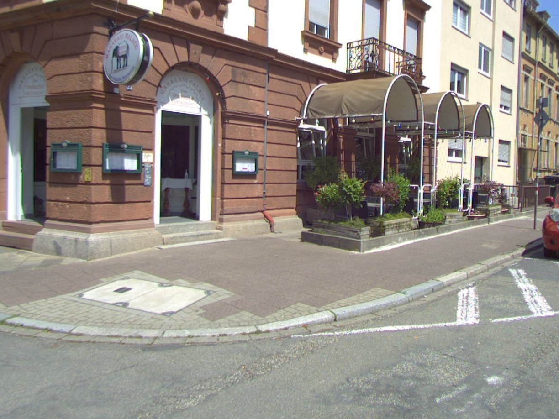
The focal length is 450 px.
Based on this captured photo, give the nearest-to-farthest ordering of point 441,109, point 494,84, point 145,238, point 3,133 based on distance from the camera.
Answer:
point 145,238 → point 3,133 → point 441,109 → point 494,84

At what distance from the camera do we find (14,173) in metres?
9.17

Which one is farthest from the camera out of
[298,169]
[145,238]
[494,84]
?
[494,84]

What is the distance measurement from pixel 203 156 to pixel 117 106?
233 centimetres

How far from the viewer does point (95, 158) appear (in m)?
7.64

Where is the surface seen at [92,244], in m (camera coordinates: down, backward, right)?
(0.55, -7.59, -3.10)

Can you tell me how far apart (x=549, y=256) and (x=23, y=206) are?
1054 centimetres

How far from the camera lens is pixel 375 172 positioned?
13.9 m

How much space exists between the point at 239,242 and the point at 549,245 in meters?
5.81

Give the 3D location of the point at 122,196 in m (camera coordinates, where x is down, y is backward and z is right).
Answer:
(-0.22, -8.03, -2.78)

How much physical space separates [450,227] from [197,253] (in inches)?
259

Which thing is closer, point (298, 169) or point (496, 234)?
point (496, 234)

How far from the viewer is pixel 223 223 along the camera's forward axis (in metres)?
9.72

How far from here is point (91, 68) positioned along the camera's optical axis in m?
7.44

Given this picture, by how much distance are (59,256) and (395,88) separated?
8.26 meters

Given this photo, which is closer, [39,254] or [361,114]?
[39,254]

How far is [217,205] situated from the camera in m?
9.78

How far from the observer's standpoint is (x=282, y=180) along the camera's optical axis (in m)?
11.3

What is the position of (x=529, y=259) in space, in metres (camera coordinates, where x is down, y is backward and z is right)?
(0.87, -8.39, 4.60)

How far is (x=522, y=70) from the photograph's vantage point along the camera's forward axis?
2488 centimetres

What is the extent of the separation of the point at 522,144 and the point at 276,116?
20433 mm

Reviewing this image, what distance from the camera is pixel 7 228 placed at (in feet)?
29.3

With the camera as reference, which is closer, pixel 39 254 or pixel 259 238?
pixel 39 254
